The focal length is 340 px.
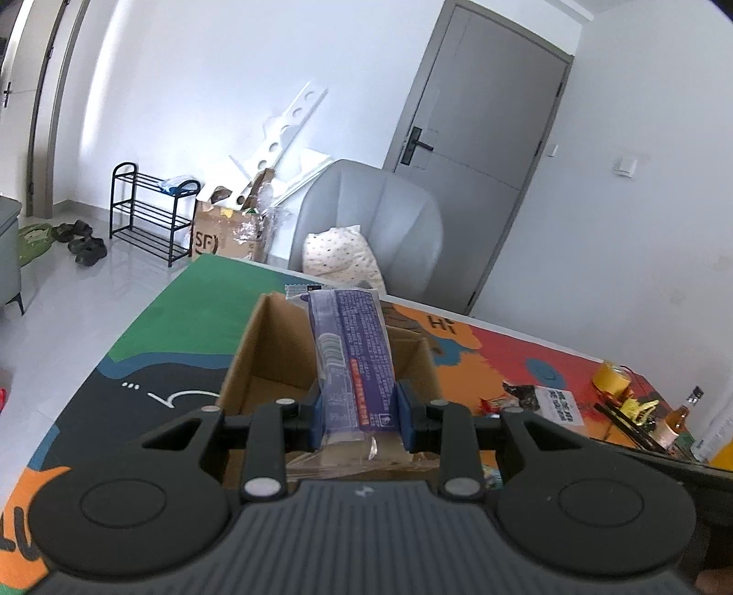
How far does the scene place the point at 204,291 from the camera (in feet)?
1.487

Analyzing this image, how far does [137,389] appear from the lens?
10.63 inches

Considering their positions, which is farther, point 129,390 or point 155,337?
point 155,337

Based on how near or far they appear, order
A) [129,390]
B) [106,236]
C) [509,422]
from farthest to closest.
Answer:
[106,236] → [129,390] → [509,422]

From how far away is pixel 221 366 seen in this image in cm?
34.3

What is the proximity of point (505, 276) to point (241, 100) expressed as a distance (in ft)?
6.295

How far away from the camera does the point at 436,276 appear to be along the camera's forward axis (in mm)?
2217

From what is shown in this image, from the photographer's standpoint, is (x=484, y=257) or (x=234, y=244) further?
(x=484, y=257)

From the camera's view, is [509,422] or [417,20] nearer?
[509,422]

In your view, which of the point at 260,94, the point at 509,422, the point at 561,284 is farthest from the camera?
the point at 260,94

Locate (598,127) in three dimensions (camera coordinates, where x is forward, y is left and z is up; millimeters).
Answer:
(1226, -1189, 899)

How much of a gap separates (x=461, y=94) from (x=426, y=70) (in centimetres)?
24.7

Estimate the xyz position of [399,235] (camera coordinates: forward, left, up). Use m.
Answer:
(1.135, -0.126, 0.240)

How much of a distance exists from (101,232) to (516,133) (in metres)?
2.831

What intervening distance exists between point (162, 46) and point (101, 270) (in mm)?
1499

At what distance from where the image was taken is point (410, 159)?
6.081ft

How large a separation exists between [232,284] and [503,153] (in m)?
1.912

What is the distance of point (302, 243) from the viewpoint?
1.042 m

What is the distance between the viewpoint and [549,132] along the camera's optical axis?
66.78 inches

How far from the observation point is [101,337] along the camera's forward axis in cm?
118.3

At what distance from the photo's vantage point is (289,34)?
1.475 m

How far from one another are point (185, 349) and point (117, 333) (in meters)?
1.280

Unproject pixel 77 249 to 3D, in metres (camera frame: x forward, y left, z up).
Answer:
(1.498, 1.719, 0.341)
